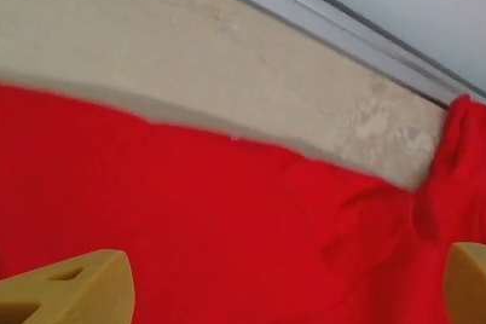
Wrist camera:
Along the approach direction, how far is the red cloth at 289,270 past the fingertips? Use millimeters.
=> About 165 millimeters
